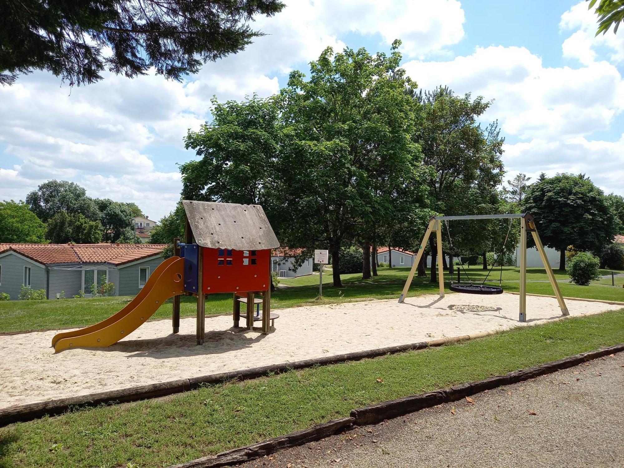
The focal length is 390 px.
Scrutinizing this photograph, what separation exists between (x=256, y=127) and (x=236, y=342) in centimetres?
1448

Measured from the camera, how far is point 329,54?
23406 mm

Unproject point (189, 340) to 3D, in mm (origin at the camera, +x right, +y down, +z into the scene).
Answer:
(-2536, 2206, 8094)

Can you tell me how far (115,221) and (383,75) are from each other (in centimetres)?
6208

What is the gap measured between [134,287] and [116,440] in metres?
24.7

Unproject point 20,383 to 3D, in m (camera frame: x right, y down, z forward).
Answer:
(-3.86, 1.98, 5.16)

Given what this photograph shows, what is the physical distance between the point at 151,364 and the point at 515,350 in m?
6.35

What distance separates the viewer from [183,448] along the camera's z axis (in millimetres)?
3553

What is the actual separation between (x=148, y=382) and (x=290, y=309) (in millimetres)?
7473

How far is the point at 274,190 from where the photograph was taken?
68.2ft

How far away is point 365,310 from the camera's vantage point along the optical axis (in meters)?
12.4

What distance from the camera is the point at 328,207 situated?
70.4 feet

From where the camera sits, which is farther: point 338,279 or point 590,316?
point 338,279

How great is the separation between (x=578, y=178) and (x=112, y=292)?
46.6 m

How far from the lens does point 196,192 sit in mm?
19719

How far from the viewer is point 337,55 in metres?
23.2

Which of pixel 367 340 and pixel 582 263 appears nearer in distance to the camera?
pixel 367 340

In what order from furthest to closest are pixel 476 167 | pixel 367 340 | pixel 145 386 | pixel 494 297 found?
pixel 476 167 → pixel 494 297 → pixel 367 340 → pixel 145 386

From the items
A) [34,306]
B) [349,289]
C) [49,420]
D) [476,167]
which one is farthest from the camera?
[476,167]

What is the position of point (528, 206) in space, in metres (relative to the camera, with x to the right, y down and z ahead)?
(24.03, -3.04, 43.47)

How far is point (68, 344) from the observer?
6.96 m

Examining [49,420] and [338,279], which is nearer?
[49,420]

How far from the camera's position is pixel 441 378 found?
216 inches
